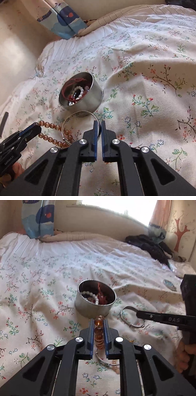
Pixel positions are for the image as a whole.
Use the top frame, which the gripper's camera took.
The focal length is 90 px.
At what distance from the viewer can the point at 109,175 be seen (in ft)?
0.291

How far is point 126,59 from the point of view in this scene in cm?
20.0

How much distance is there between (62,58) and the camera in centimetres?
61.7

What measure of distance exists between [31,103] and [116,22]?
727mm

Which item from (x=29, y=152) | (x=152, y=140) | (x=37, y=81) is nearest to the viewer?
(x=152, y=140)

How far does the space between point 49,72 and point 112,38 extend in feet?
1.486

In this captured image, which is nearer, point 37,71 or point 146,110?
point 146,110

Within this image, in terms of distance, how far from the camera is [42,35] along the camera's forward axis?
33.71 inches

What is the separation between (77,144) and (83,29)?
0.960 meters

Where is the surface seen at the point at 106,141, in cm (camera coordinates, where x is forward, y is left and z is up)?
(8.2, -0.8, -4.1)

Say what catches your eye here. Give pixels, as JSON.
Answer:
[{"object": "silver bangle", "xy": [74, 119]}]

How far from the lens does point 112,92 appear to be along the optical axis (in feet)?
0.643

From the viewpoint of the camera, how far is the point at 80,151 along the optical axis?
68mm

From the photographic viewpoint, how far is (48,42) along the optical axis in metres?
0.931

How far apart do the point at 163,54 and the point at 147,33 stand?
0.148 m

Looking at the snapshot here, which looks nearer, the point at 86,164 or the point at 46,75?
the point at 86,164

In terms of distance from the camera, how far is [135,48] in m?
0.196

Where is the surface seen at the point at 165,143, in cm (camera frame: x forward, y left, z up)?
(8.6, -8.7, -5.8)
